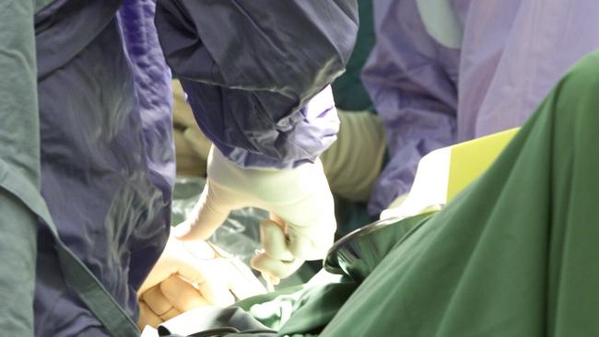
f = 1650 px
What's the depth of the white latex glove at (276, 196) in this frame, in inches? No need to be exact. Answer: 51 inches
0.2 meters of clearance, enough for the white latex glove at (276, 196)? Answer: Yep
